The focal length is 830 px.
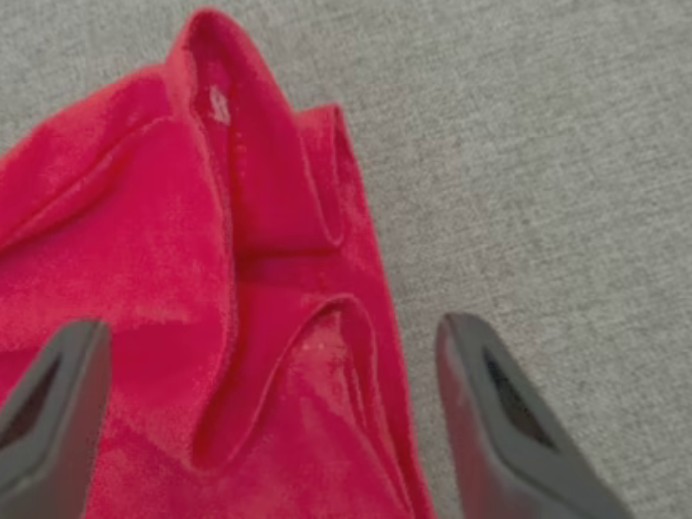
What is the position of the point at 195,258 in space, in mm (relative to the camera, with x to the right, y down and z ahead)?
(-29, 0, 157)

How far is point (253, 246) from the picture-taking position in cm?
16.4

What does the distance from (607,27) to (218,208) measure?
0.313ft

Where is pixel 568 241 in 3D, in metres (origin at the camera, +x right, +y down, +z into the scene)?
(0.044, -0.003, 0.165)

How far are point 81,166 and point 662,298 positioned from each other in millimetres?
118

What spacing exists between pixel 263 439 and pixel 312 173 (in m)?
0.053

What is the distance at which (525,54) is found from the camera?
0.185 m

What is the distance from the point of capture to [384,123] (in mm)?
180

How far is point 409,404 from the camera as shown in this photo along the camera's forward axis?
0.157m

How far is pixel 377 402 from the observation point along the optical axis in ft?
0.502

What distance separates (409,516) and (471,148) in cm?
7.8

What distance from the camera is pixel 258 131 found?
163mm

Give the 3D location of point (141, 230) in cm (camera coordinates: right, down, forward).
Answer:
(-4.1, -0.6, 16.3)

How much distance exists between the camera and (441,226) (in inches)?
6.63

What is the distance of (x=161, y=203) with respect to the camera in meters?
0.163

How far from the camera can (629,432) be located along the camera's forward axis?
0.149 meters

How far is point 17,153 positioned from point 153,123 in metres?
0.028

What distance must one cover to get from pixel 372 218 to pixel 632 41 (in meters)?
0.070
